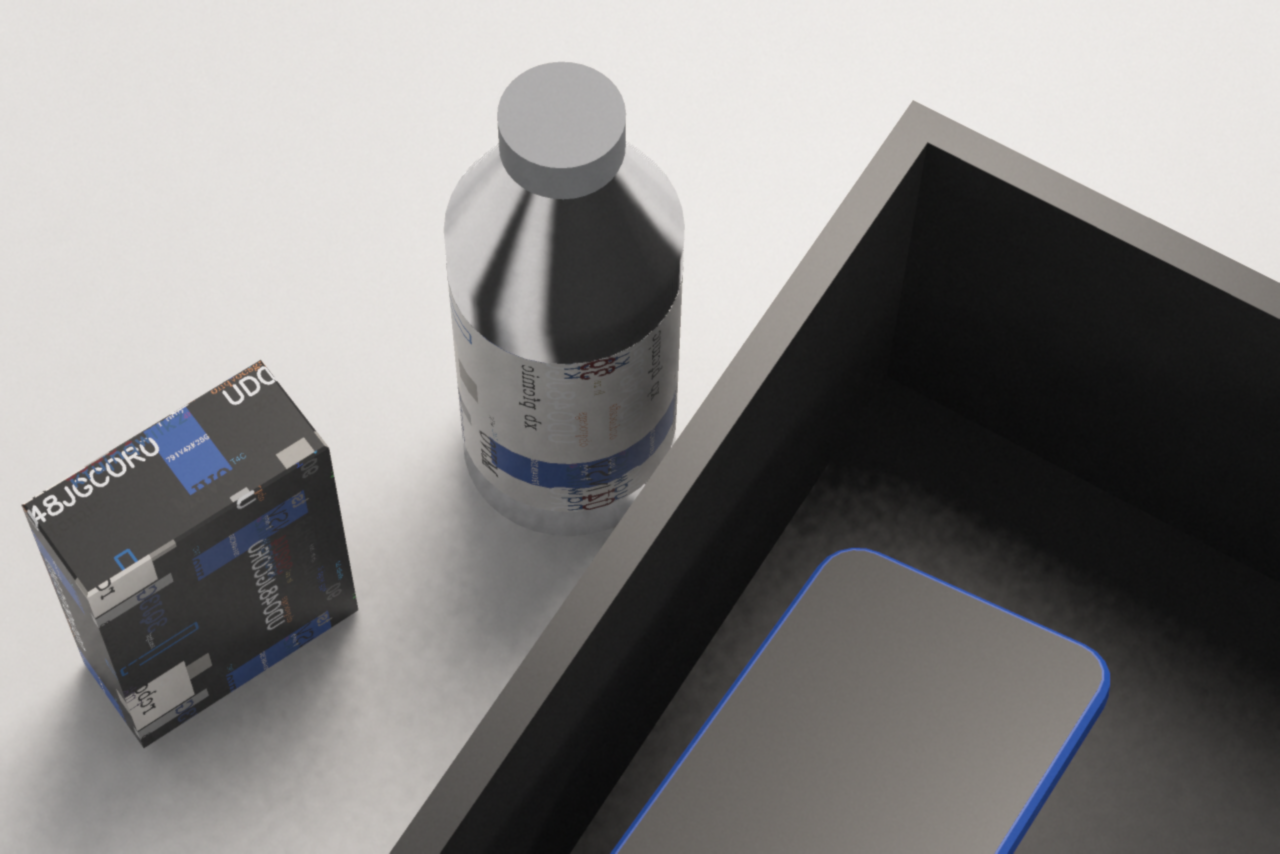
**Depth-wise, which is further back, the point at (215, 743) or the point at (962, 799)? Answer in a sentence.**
It's the point at (215, 743).

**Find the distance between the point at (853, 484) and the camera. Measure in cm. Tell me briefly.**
Looks like 79.0 centimeters.

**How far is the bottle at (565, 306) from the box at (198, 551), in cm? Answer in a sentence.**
It comes to 10.7 centimeters.

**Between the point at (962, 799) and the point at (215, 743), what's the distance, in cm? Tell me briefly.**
Around 21.5 centimeters, point to point.

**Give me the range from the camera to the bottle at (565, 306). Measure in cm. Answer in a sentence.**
It's about 68.4 centimeters away.

